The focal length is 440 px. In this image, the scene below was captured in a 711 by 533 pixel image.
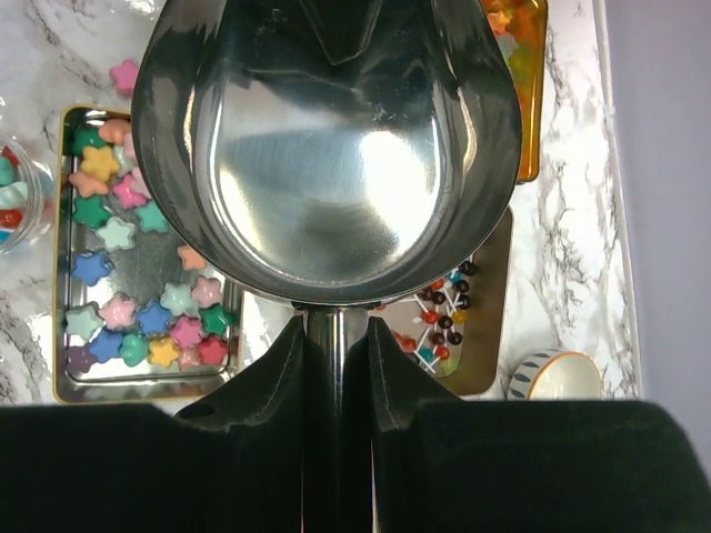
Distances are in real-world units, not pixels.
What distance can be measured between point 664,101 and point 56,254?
60.4 cm

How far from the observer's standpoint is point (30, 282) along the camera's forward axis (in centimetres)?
30.0

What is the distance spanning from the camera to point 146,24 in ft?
1.02

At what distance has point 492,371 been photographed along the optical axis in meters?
0.41

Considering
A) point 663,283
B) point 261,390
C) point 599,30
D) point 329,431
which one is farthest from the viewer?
point 663,283

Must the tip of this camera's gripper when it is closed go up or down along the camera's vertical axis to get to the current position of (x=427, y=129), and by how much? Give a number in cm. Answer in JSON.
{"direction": "up", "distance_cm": 7.2}

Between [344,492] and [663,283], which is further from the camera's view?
[663,283]

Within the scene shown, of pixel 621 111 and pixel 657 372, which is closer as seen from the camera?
pixel 621 111

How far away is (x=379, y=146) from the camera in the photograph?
16.0 centimetres

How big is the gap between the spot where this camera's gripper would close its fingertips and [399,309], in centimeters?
27.9

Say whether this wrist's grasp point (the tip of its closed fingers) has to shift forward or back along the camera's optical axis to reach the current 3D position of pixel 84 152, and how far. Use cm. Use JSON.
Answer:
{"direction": "forward", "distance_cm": 13.9}

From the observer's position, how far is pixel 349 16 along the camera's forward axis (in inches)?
6.00

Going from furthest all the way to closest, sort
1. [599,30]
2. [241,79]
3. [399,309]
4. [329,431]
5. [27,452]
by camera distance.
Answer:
[599,30], [399,309], [241,79], [329,431], [27,452]

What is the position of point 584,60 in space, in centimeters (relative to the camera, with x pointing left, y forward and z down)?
(-25.9, 49.3, -23.8)

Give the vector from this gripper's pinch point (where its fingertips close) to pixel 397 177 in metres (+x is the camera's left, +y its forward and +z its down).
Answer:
(-0.020, 0.009, -0.053)

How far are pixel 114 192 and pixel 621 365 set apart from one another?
0.62 m

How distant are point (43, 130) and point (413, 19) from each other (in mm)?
271

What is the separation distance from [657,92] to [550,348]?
314 mm

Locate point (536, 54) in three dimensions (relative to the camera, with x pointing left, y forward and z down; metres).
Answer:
(-0.167, 0.405, -0.201)

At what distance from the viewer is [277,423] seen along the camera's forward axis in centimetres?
8.2

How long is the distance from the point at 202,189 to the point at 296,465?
8.9 centimetres

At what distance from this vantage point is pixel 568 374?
49.3cm

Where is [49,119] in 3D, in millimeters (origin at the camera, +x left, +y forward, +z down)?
(212, 295, -102)

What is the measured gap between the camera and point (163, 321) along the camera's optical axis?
32.2cm

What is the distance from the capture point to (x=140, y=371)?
0.33 meters

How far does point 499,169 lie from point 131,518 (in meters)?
0.14

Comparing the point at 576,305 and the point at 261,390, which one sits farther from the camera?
the point at 576,305
